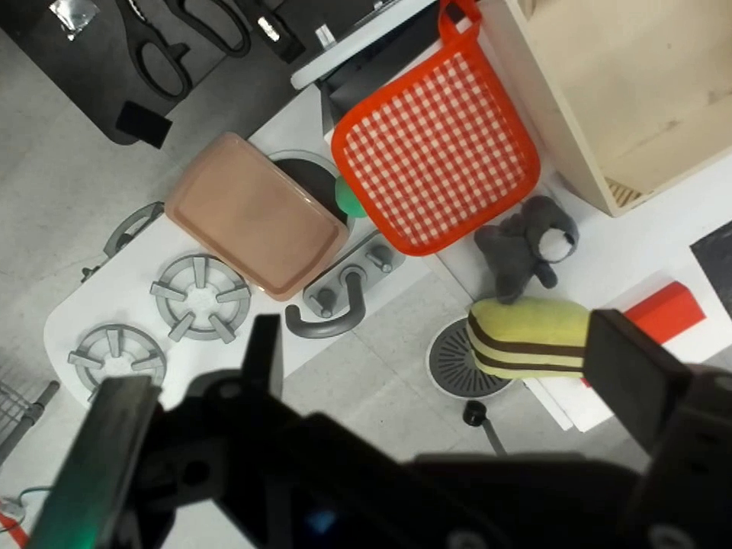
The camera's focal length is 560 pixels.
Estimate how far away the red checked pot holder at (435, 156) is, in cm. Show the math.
Real span ≈ 10.7 cm
Edge pixels: (347, 182), (503, 87)
Span in pixels = √((503 - 347)² + (182 - 87)²) = 183 px
Depth = focal length × real span / span in pixels = 560 × 10.7 / 183 = 32.7 cm
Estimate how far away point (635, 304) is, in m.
0.392
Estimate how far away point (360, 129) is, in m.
0.338
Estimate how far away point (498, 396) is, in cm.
137.5
